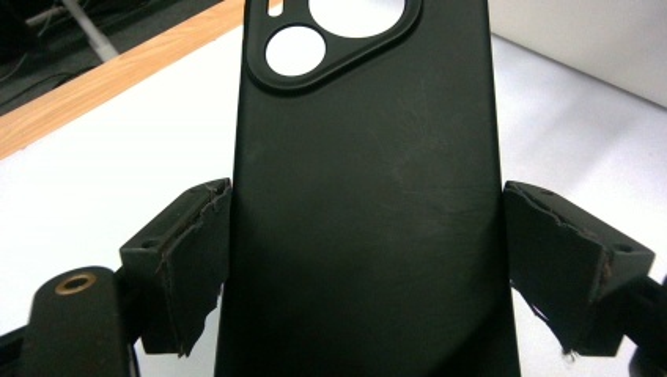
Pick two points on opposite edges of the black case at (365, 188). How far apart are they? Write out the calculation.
Actual size ~ 6.5 cm
Endpoints: (235, 188), (499, 188)
Size in the image = 499 - 235 = 264 px
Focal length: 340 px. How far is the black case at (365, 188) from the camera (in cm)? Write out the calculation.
Distance from the camera = focal length * actual size / size in the image = 340 * 6.5 / 264 = 8.4 cm
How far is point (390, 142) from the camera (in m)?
0.084
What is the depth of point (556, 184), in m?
0.234
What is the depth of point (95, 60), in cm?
141.5
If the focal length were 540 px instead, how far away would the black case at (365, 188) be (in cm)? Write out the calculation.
Distance from the camera = focal length * actual size / size in the image = 540 * 6.5 / 264 = 13.3 cm
